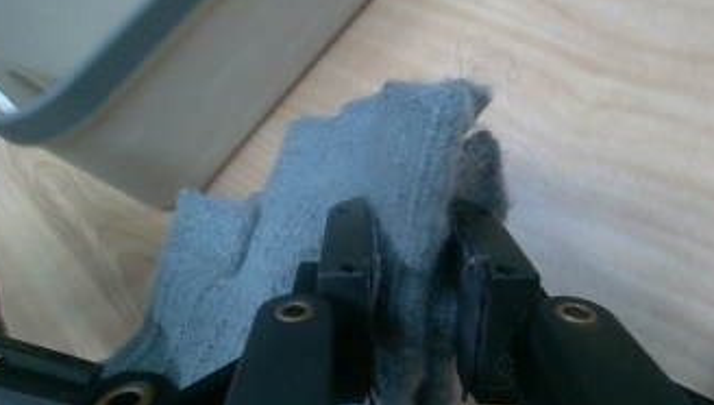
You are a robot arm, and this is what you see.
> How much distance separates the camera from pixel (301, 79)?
Approximately 26.4 centimetres.
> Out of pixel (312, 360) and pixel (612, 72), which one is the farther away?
Pixel (612, 72).
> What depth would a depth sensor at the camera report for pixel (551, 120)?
Approximately 19.7 centimetres.
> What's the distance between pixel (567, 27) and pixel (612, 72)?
Approximately 3.5 centimetres.
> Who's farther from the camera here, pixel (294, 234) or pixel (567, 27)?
Pixel (567, 27).
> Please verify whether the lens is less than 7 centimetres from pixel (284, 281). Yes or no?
No.
